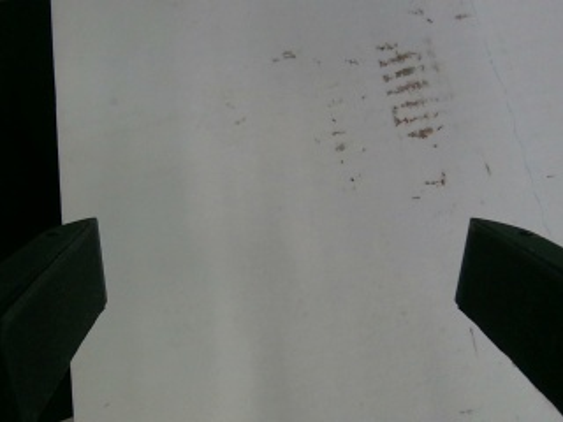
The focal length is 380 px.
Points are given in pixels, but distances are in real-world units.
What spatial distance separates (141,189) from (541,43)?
290mm

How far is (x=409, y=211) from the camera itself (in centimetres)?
24.9

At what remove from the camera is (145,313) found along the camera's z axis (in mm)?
225

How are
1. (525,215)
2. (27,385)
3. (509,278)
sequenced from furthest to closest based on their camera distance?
(525,215) > (509,278) > (27,385)

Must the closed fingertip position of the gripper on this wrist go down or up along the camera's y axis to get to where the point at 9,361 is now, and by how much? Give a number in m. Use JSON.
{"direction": "down", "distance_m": 0.017}

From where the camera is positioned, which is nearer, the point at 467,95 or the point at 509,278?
the point at 509,278

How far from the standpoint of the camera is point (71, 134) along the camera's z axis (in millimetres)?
244

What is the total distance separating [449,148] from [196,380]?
8.47 inches

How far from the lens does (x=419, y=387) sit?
0.228m

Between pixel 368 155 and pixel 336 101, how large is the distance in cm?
4.3

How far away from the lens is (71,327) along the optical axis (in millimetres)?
75

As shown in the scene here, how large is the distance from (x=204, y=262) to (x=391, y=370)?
0.414 feet

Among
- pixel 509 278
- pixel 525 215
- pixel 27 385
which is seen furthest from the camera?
pixel 525 215

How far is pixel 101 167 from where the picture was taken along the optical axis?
241 millimetres

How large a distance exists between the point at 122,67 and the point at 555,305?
0.269 meters

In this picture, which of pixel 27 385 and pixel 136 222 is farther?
pixel 136 222

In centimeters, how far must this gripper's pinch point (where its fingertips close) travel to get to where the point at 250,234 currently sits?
12.8

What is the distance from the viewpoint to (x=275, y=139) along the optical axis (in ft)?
0.828

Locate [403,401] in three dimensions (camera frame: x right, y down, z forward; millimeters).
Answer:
(69, 109, 225)

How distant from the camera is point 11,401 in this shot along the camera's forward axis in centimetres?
5.6

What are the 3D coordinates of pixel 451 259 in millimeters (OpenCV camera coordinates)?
(103, 30, 244)

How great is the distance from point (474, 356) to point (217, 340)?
5.93 inches

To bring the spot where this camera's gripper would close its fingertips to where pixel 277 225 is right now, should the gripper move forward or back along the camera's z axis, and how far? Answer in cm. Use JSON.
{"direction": "forward", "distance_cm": 12.8}

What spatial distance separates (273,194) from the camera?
0.245 meters

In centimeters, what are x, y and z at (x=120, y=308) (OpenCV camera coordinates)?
(-9.8, 5.9, 22.4)

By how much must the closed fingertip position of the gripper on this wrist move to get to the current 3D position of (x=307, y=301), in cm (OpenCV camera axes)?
(1.7, 4.8, 12.0)

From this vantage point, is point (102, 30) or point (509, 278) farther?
point (102, 30)
